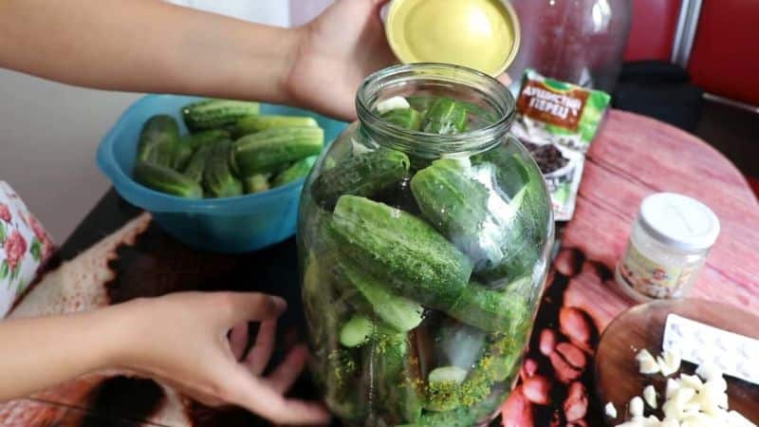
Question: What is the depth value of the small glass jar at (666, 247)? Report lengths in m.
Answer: About 0.849 meters

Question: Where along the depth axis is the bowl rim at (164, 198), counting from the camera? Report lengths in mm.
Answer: About 838 millimeters

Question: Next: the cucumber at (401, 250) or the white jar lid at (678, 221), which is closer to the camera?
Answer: The cucumber

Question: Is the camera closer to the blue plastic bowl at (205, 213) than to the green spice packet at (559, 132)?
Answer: Yes

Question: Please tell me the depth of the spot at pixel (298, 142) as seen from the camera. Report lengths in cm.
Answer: About 90.6 centimeters

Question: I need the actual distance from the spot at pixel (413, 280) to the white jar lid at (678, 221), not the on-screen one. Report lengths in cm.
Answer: About 30.0 centimeters

